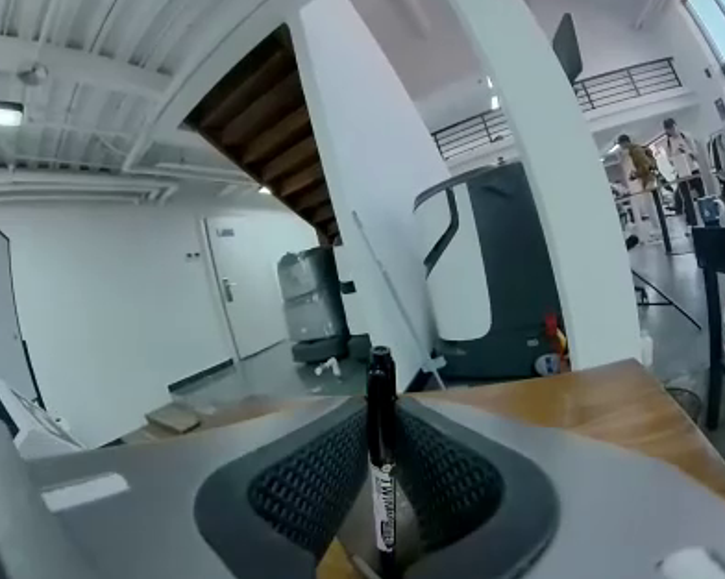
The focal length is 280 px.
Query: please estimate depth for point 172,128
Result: 72.7 in
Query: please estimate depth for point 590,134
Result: 21.4 in
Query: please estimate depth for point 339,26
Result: 59.1 in
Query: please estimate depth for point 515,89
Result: 24.6 in
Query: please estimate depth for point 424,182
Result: 84.0 in
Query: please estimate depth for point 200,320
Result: 124.9 in
